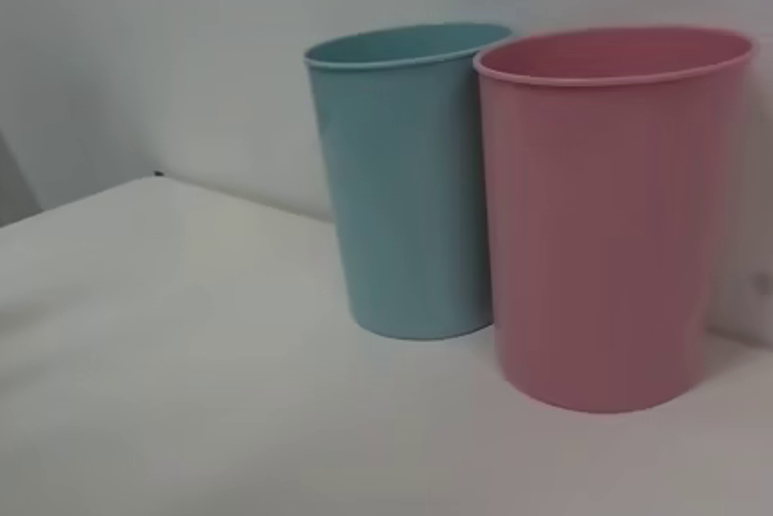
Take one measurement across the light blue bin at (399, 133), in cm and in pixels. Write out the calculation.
Physical size ≈ 26.5 cm
Edges: (407, 27), (407, 337)
Apparent size = 337 − 27 = 310 px
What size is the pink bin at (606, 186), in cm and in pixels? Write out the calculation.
Physical size ≈ 26.3 cm
Edges: (614, 29), (614, 410)
Apparent size = 410 − 29 = 381 px
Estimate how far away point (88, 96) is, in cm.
114.6
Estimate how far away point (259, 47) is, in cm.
79.3
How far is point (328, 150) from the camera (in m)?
0.546
